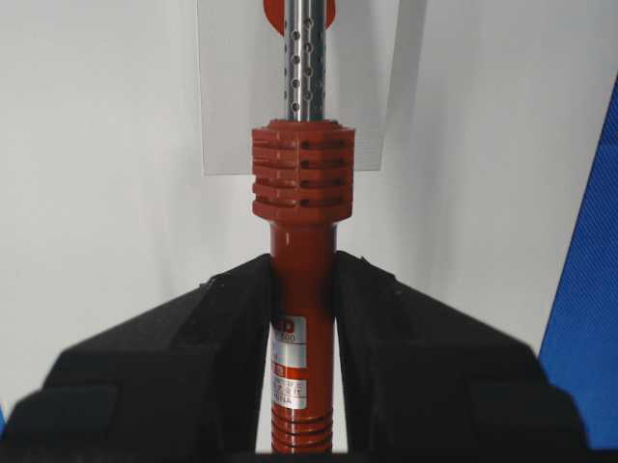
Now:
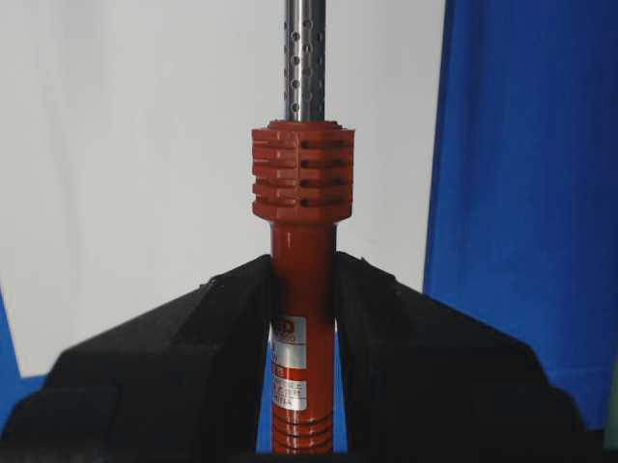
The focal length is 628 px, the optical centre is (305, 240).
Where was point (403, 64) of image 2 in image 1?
[510, 284]
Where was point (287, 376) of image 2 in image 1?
moved
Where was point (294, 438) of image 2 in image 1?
moved
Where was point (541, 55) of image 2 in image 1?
out of view
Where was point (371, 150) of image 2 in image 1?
hidden
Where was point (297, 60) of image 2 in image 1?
moved
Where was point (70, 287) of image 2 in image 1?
out of view
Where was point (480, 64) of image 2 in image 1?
[603, 280]
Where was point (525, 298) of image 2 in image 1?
out of view
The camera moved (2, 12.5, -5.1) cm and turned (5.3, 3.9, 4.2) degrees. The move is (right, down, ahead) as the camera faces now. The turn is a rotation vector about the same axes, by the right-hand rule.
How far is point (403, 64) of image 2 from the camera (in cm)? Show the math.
Match in image 1: (510, 284)
Lens distortion: small
With the camera's turn undone = (510, 284) rotated by (-5.3, -3.9, -4.2) degrees = (470, 328)
Disparity in y = 328 − 64 = 264 px
Pixels from centre = 328 − 240 = 88 px
Depth = (focal length × move down − pixels from centre × move ahead) / disparity = (628 × 12.5 − 88 × (-5.1)) / 264 = (7850 − (-448.8)) / 264 = 8298.8 / 264 = 31.4 cm
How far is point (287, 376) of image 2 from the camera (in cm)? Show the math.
Match in image 1: it moved, so can't triangulate
Estimated depth ≈ 15.8 cm
